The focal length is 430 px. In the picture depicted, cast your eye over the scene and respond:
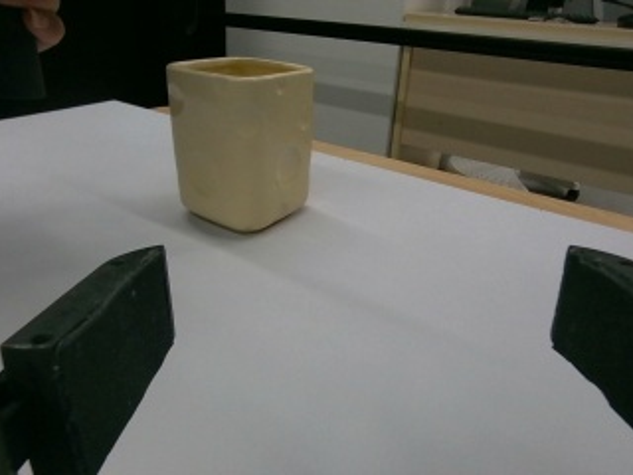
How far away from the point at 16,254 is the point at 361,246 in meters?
0.228

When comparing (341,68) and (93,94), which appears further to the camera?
(341,68)

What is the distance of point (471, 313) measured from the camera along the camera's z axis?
0.806 feet

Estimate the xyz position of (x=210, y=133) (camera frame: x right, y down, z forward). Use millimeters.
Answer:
(-69, -68, 282)

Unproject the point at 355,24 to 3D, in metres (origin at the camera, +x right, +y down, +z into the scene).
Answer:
(0.106, -0.584, 1.174)

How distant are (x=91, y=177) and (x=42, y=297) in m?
0.185

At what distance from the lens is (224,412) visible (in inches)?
7.13

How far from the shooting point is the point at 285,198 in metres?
0.320

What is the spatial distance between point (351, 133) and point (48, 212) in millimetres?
1375

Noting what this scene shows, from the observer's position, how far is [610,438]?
177mm

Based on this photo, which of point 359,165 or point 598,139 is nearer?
point 359,165

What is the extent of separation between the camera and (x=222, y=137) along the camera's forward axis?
27.7 cm

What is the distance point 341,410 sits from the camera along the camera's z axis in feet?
0.606

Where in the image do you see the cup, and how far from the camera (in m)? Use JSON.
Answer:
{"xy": [242, 139], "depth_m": 0.273}

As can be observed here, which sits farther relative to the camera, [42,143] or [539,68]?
[539,68]

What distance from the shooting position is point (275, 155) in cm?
29.3

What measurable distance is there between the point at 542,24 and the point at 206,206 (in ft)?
4.041

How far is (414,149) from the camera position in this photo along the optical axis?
167.1 centimetres
